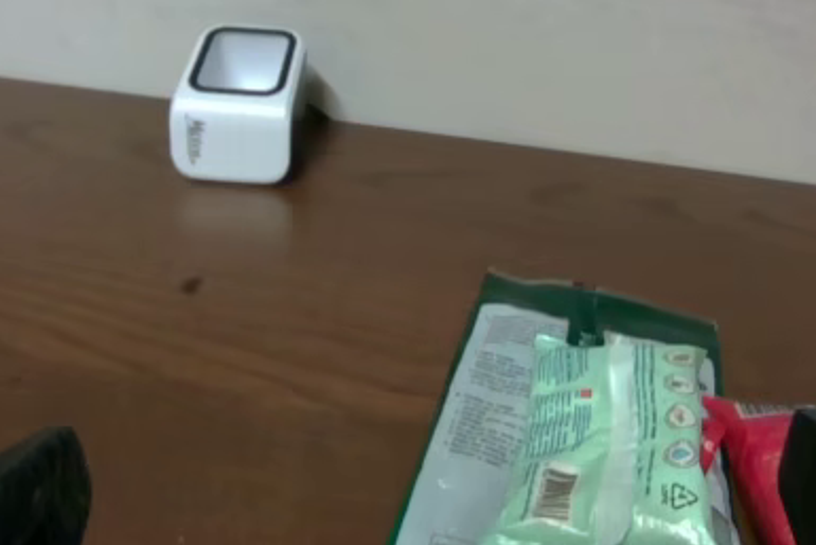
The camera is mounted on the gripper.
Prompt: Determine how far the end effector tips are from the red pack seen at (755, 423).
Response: Approximately 0.263 m.

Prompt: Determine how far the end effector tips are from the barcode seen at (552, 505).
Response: Approximately 0.180 m.

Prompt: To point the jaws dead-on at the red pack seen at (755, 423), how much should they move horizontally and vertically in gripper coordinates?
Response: Right 0.148 m / down 0.134 m.

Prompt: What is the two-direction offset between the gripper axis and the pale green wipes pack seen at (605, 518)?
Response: Right 0.065 m / down 0.125 m.

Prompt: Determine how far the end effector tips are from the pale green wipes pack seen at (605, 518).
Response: Approximately 0.178 m.

